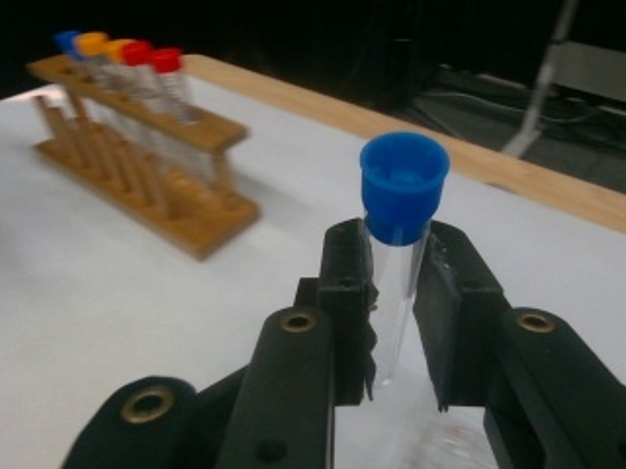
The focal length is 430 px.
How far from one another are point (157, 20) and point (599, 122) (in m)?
1.754

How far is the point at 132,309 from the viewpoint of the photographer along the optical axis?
0.299 metres

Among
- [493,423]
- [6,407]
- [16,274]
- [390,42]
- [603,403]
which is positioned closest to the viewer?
[603,403]

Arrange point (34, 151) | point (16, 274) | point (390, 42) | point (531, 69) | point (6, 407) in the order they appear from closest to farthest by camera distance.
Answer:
point (6, 407)
point (16, 274)
point (34, 151)
point (390, 42)
point (531, 69)

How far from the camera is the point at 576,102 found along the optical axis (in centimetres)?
179.6

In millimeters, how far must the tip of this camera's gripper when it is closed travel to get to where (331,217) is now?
253

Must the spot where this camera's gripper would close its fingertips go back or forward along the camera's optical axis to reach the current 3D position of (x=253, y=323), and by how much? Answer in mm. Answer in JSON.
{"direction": "forward", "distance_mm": 175}

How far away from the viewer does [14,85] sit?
3.517ft

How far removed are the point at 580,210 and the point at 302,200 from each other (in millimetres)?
269

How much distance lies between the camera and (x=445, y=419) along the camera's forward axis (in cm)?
23.3

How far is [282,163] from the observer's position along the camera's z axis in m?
0.429

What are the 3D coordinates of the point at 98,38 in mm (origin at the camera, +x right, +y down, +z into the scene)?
(-162, -150, 336)

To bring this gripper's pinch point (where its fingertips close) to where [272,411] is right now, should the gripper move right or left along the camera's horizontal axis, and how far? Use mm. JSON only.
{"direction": "left", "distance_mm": 23}

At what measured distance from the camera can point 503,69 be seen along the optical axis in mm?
1960

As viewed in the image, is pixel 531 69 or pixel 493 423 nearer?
pixel 493 423

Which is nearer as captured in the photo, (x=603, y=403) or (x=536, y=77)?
(x=603, y=403)

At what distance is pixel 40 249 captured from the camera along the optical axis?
347 mm

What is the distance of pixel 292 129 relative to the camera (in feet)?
1.564

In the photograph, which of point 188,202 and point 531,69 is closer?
point 188,202

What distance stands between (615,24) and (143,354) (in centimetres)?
189.0

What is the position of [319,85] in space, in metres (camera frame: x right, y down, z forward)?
(0.030, -0.587, 1.669)

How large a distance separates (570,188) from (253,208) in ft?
1.055

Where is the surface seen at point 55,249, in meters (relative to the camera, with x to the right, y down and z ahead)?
(-0.198, 0.011, 0.346)

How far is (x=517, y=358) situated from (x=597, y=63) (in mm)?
1710

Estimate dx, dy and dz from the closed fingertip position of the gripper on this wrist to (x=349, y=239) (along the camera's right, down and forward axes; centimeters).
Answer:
(-1.1, -0.5, -2.2)

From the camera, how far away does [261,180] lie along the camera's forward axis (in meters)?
0.407
